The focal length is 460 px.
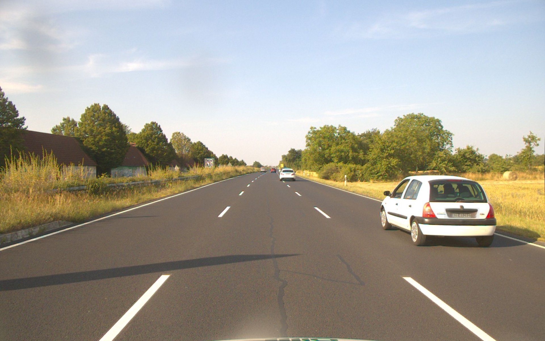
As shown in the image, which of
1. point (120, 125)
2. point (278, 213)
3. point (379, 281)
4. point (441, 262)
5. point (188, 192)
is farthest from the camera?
point (120, 125)

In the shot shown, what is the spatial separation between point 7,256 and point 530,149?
267 feet

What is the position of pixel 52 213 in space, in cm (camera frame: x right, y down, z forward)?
(-570, 110, 1165)

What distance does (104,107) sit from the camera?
72774 millimetres

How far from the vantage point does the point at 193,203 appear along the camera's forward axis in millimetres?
20340

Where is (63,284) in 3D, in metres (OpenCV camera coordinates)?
(-2.84, 1.48, 6.10)

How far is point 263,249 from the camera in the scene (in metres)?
8.83

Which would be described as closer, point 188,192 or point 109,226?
point 109,226

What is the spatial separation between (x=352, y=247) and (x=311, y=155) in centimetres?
6873

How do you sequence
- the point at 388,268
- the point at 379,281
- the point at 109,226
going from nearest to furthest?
the point at 379,281
the point at 388,268
the point at 109,226

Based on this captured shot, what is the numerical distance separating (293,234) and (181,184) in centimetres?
2308

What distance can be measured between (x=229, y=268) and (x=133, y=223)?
6.69 m

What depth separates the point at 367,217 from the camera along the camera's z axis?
1465 cm

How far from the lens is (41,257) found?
7925 mm

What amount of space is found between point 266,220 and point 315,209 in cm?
383

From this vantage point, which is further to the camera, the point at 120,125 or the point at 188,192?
the point at 120,125

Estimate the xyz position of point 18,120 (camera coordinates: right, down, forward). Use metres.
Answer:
(-25.65, -4.51, 45.44)

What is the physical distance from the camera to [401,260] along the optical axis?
26.0 ft

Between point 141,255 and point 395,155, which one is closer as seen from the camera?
point 141,255

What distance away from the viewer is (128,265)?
7.29 meters

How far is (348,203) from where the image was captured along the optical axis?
21068 mm

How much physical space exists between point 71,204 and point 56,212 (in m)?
1.06

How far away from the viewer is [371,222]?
13.4 metres
